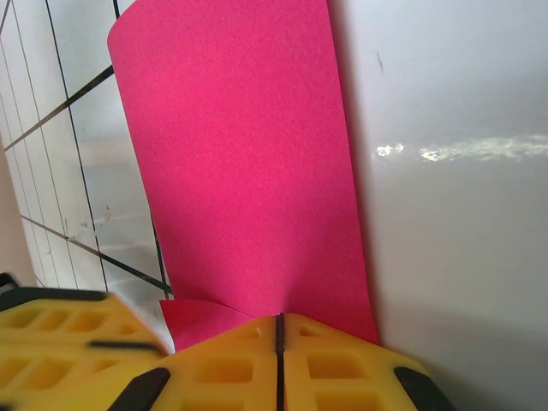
### Looking at this photo, what's the depth of pixel (122, 254), in mm? Return JSON.
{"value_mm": 192}

### Tell which is farther away: pixel (276, 358) or the paper at (240, 154). Return JSON.
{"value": "paper at (240, 154)"}

### Tell me by how much pixel (125, 207) is farther from the camera than pixel (225, 145). Measure in mm. Return JSON.
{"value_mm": 75}

### What distance separates pixel (191, 341) from the camera, in mm? Return JSON.
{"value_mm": 134}

### What's the length of the vector from pixel (140, 45) to the paper at (240, 154), in mm? Return JSON.
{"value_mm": 64}

### Who's farther from the camera here, pixel (354, 38) or pixel (140, 45)? Return JSON.
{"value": "pixel (140, 45)"}

